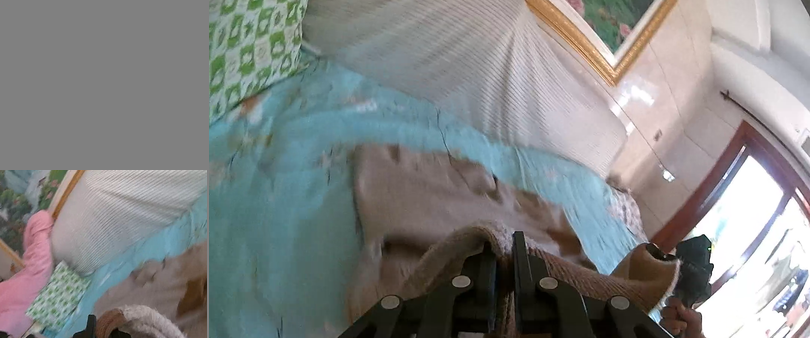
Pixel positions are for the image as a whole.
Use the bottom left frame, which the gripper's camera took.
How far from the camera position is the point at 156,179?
19.67 inches

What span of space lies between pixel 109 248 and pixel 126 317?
62.4 cm

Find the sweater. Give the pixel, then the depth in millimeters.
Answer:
[203,289], 209 millimeters

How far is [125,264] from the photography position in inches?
23.44

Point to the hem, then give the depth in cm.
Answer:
(107,322), 9.1 cm

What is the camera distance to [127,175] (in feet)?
1.713

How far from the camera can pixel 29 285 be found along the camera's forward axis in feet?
2.384

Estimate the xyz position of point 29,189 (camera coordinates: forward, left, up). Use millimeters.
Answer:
(931, 490, 460)

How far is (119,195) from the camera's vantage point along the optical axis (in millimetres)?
556

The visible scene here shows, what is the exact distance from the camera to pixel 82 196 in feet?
2.038

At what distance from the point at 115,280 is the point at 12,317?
548mm

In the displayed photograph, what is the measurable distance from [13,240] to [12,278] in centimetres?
76.9

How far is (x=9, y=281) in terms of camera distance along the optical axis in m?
0.756

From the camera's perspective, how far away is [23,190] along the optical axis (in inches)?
37.74

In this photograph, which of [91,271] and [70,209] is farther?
[91,271]

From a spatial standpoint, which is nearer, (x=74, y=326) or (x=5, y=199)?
(x=74, y=326)

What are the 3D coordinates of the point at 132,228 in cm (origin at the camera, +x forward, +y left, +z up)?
(61.2, -11.1, 10.4)

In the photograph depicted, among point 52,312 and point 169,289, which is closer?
point 169,289

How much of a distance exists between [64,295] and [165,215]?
1.956ft
